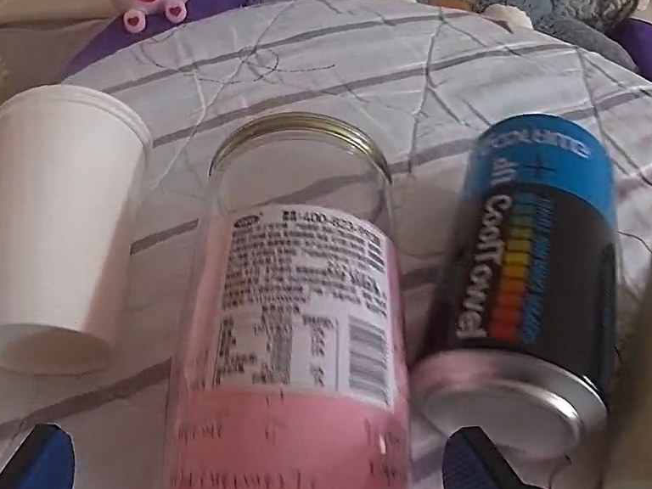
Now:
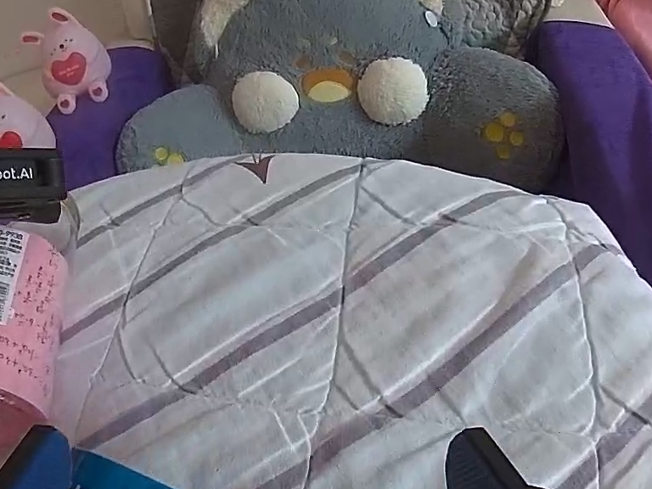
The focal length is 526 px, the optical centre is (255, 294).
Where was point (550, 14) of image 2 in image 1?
[635, 14]
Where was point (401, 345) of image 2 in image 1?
[641, 148]
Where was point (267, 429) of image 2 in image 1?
hidden
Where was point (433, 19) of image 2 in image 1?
out of view
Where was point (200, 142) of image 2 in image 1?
hidden
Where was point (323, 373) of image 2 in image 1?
hidden
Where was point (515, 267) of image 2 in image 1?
out of view
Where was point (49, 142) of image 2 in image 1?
out of view
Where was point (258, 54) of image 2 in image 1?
out of view
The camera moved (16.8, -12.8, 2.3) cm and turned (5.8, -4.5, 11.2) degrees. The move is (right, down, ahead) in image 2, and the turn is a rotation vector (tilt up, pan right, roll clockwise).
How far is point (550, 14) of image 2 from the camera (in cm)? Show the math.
Same point in image 1: (635, 14)
Lens distortion: too large to triangulate
Estimated depth: about 61.7 cm
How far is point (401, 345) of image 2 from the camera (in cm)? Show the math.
Same point in image 1: (641, 148)
Lens distortion: too large to triangulate
Estimated depth: about 20.8 cm
